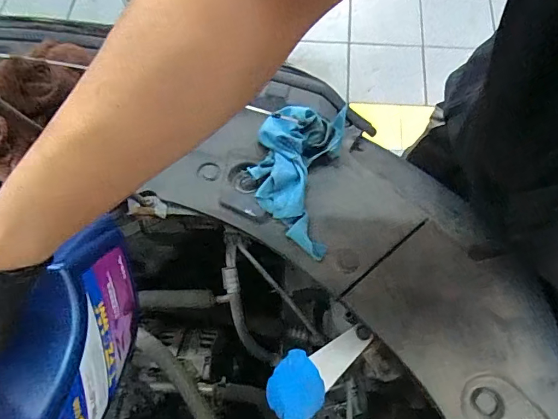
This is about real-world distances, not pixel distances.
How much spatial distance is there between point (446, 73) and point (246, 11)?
178.8 centimetres

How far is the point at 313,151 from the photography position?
1.693 feet

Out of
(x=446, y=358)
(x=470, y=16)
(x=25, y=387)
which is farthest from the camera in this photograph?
(x=470, y=16)

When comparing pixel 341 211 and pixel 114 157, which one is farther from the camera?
pixel 341 211

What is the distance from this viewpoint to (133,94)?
27.2cm

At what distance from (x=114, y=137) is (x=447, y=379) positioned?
0.35 m

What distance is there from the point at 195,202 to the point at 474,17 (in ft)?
5.79

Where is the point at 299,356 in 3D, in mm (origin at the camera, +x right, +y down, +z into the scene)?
(20, 143, 423)

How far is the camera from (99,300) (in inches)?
16.48

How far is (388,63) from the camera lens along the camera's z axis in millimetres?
1748

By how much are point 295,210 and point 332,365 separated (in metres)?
0.17

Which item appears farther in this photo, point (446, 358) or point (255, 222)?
point (255, 222)

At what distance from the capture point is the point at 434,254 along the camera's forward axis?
0.47m

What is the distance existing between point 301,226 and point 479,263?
19.5 cm

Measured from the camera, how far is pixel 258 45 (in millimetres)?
294

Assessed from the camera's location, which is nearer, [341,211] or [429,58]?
[341,211]

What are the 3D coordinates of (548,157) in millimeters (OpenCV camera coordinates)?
(210, -41, 330)

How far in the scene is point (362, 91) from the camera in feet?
5.79

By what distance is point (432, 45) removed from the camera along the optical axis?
1.80m

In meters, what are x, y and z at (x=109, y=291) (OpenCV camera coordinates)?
(-0.169, 0.082, 0.445)

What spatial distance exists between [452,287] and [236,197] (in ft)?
0.84

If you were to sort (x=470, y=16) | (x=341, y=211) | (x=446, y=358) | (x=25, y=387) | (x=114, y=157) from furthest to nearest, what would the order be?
(x=470, y=16)
(x=341, y=211)
(x=446, y=358)
(x=25, y=387)
(x=114, y=157)

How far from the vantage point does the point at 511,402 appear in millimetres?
396
